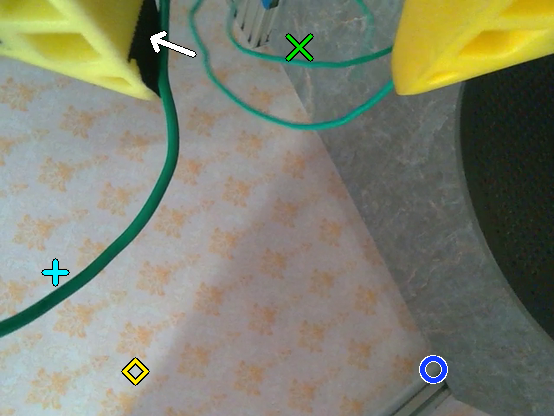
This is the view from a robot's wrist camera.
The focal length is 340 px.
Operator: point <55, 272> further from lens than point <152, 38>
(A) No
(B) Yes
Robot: B
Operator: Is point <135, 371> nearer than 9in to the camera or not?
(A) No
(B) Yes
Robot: A
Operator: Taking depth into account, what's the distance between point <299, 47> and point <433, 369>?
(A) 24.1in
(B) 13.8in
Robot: A
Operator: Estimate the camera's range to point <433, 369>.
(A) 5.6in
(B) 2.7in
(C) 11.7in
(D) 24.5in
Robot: D
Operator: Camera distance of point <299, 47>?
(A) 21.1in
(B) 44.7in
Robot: A
